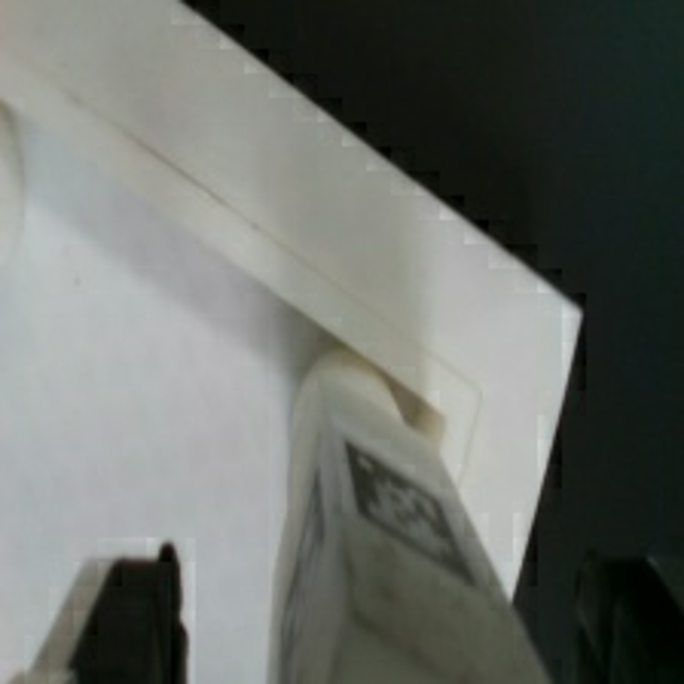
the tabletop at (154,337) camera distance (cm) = 14.0
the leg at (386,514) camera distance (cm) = 6.9
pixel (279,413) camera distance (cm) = 14.5
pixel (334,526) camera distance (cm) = 6.2
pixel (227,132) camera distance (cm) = 11.2
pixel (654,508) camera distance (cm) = 16.0
